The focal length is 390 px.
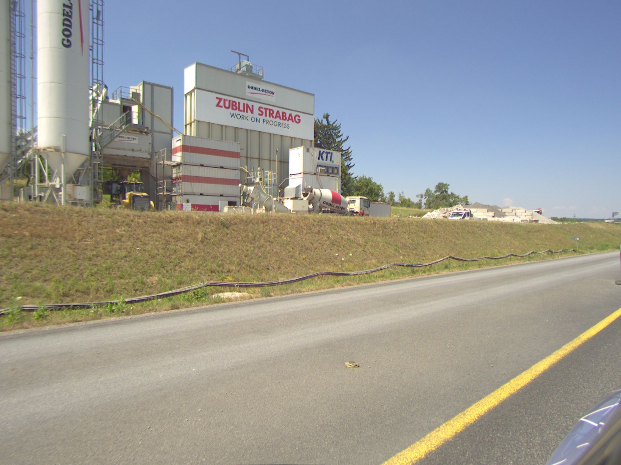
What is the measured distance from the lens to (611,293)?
32.3ft

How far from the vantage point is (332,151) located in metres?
45.4

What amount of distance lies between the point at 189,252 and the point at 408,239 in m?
13.3

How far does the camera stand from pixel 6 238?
9.42 meters

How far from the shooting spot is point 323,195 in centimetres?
3956

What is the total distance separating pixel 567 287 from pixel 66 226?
1407 cm

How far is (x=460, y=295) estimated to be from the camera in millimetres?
9173

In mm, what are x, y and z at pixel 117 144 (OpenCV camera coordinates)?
(-16833, -7411, 32441)

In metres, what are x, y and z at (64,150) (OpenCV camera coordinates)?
(-14.95, -4.82, 22.32)

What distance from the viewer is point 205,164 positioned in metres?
35.3

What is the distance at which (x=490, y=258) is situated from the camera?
23470mm

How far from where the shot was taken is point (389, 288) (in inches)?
407

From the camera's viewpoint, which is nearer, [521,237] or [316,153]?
[521,237]

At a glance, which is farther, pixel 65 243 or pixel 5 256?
pixel 65 243

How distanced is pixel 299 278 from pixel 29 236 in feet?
24.5

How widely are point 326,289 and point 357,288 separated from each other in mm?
830

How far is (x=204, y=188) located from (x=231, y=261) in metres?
24.0

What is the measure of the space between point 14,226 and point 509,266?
18054 millimetres

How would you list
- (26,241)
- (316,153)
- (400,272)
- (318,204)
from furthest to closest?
(316,153)
(318,204)
(400,272)
(26,241)

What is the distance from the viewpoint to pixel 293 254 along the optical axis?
1517 cm

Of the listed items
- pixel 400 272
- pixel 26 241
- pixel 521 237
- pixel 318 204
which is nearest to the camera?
pixel 26 241

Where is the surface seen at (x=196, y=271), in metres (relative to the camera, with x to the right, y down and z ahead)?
(-3.55, 1.15, 11.73)

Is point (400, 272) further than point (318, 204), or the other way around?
point (318, 204)
